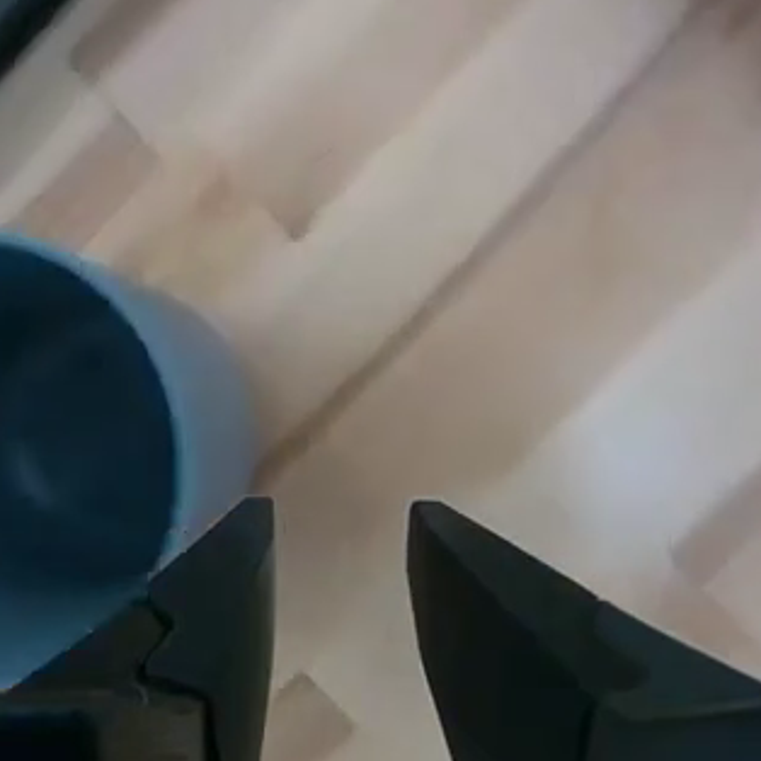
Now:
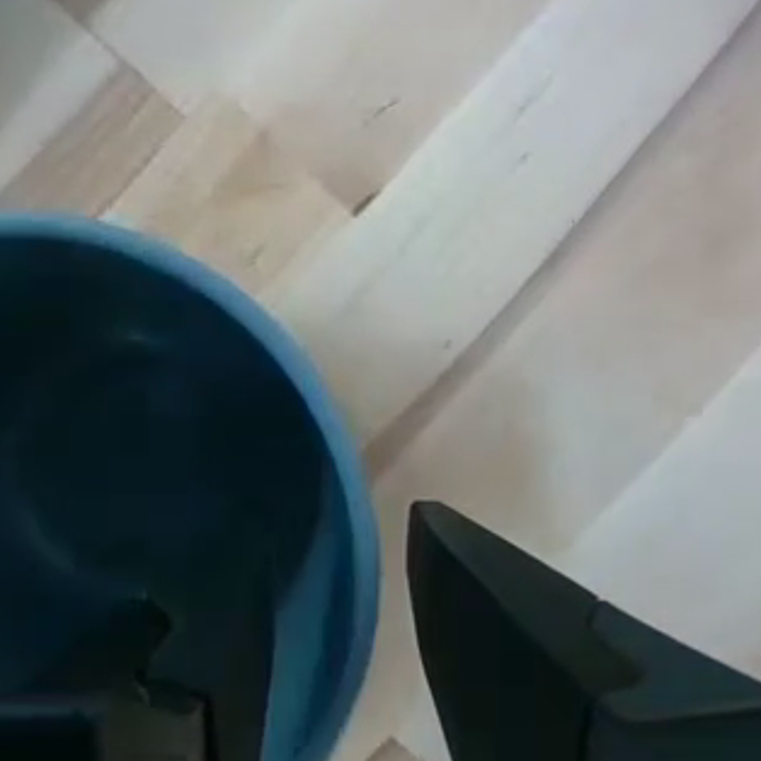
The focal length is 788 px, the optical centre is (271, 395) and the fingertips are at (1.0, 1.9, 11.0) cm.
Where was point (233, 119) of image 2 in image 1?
[200, 163]
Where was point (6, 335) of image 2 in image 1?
[1, 323]
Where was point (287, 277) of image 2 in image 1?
[230, 290]
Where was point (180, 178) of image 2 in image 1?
[155, 209]
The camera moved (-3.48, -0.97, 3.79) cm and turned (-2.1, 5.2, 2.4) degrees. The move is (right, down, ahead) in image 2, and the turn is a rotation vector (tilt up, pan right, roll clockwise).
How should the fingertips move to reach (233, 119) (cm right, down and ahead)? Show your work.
In image 1: (200, 163)
Lens distortion: small
Corrected for the turn = (200, 163) rotated by (2.1, -5.2, -2.4) degrees = (115, 133)
Shift in x = 115 - 233 = -118 px
Pixels from centre = 115 - 271 = -156 px
Depth = (focal length * move right - pixels from centre * move ahead) / shift = (788 * (-3.48) - (-156) * 3.79) / (-118) = (-2742.24 - (-591.24)) / (-118) = -2151 / (-118) = 18.2 cm
Right of the camera = (x - centre x) * depth / focal length = (233 - 271) * 18.2 / 788 = -0.9 cm
Down from the camera = (y - centre y) * depth / focal length = (119 - 395) * 18.2 / 788 = -6.4 cm
From the fingertips = (right, down, depth) - fingertips = (-0.9, -6.4, 18.2) - (1.0, 1.9, 11.0) = (-1.9, -8.3, 7.2) cm
If I closed now, would that point be between the fingertips? no
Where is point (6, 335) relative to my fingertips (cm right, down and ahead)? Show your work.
In image 1: (1, 323)
Lens distortion: small
Corrected for the turn = (1, 323) rotated by (2.1, -5.2, -2.4) degrees = (-86, 304)
Shift in x = -86 - 6 = -92 px
Pixels from centre = -86 - 271 = -357 px
Depth = (focal length * move right - pixels from centre * move ahead) / shift = (788 * (-3.48) - (-357) * 3.79) / (-92) = (-2742.24 - (-1353.03)) / (-92) = -1389.21 / (-92) = 15.1 cm
Right of the camera = (x - centre x) * depth / focal length = (6 - 271) * 15.1 / 788 = -5.1 cm
Down from the camera = (y - centre y) * depth / focal length = (335 - 395) * 15.1 / 788 = -1.1 cm
From the fingertips = (right, down, depth) - fingertips = (-5.1, -1.1, 15.1) - (1.0, 1.9, 11.0) = (-6.1, -3.0, 4.1) cm
If I closed now, would that point be between the fingertips? no
